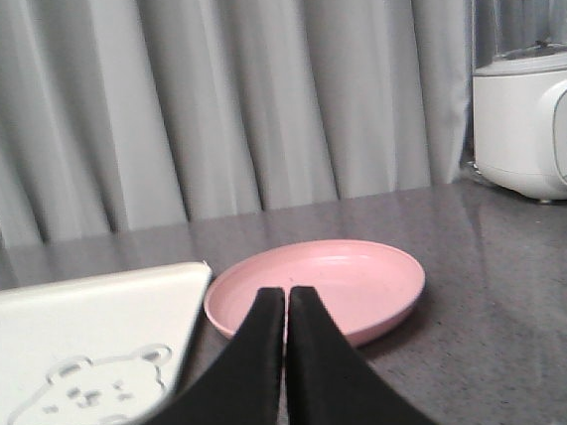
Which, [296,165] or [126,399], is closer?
[126,399]

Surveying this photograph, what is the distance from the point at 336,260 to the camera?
0.535 metres

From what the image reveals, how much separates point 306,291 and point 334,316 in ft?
1.086

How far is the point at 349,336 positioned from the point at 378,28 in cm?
54.5

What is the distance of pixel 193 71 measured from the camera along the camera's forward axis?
0.786 m

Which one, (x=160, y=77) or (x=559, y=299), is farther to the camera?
(x=160, y=77)

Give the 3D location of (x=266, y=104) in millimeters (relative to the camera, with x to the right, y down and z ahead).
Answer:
(-28, -177, 803)

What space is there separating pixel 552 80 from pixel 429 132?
24.1cm

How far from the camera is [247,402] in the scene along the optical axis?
71mm

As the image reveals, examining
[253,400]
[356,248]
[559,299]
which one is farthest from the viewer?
[356,248]

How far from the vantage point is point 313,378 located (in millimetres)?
78

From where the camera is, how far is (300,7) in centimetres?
73.4

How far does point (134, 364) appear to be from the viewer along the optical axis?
41.4 cm

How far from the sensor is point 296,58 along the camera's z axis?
2.481 ft

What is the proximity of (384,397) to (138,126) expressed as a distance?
77.5cm

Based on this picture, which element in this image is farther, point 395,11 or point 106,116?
point 106,116

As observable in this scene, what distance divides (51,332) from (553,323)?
457 millimetres

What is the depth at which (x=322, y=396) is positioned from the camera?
0.073 m

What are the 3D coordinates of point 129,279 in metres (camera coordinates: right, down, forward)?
(-0.182, 0.080, 0.590)

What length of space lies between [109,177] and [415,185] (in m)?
0.513

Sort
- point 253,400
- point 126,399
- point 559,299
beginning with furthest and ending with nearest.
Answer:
point 559,299 > point 126,399 > point 253,400

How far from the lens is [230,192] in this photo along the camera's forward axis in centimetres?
83.3

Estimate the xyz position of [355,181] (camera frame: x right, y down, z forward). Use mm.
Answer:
(123, -53, 831)
